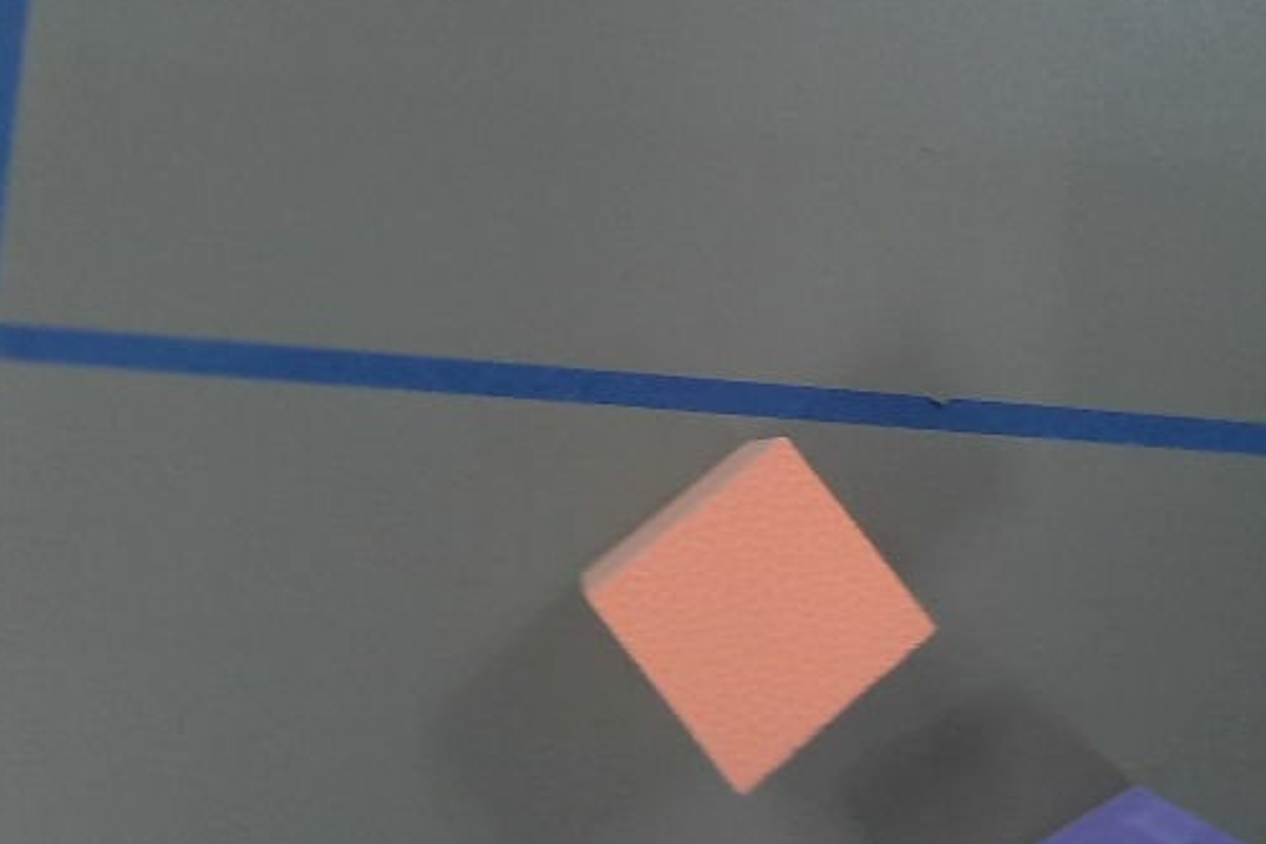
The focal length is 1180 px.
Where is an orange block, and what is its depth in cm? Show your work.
Location: (761, 611)
Edges: (658, 687), (857, 530)
Span in pixels = √((857 − 658)² + (687 − 530)²) = 253 px
Real span ≈ 5.9 cm
Distance from the camera = focal length × real span / span in pixels = 1180 × 5.9 / 253 = 27.5 cm
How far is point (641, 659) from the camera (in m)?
0.272
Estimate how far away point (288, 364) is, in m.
0.324
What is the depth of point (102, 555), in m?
0.314
